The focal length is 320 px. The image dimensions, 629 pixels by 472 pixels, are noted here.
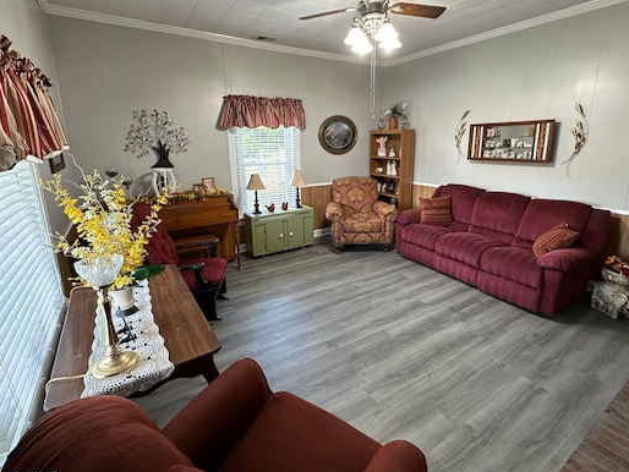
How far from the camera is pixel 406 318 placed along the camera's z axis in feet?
9.29

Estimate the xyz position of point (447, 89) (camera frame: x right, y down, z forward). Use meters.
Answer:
(1.80, -1.98, 4.09)

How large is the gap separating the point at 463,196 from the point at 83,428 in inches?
163

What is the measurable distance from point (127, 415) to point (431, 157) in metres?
4.58

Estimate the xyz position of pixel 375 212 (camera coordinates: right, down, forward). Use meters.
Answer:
(0.92, -0.38, 4.76)

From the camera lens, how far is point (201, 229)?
3933mm

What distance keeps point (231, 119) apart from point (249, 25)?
1.07 m

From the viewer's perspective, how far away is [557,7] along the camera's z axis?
2803 millimetres

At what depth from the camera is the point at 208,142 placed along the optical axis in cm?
394

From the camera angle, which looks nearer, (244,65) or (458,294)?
(458,294)

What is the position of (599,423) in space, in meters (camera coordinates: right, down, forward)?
(1.56, 1.02, 1.77)

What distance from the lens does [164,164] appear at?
3.58m

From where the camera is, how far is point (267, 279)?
3.69 metres

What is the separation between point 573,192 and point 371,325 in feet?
8.26

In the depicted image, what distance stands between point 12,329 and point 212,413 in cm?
87

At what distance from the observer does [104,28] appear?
3.20 metres

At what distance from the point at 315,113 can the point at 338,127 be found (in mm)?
455

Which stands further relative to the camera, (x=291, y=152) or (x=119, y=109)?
(x=291, y=152)

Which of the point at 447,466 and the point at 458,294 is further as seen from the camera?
the point at 458,294

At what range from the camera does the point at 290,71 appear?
4.25 metres

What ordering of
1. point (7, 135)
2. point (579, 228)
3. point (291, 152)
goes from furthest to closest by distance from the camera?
1. point (291, 152)
2. point (579, 228)
3. point (7, 135)

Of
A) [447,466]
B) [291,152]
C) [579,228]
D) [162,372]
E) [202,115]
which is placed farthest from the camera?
[291,152]

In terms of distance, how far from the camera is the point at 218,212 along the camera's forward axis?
3.74m
